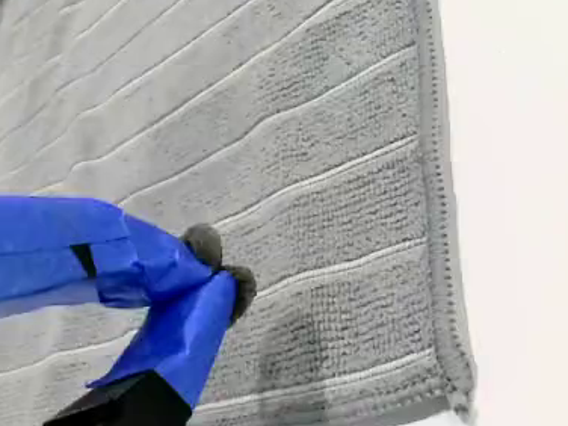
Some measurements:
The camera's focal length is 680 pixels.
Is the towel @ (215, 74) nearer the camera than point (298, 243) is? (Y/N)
N.

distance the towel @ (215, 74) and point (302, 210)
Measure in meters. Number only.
0.078

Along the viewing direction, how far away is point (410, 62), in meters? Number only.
0.171

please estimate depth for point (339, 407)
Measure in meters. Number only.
0.150

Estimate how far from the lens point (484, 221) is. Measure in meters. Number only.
0.141

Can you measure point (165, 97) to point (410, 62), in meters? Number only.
0.109

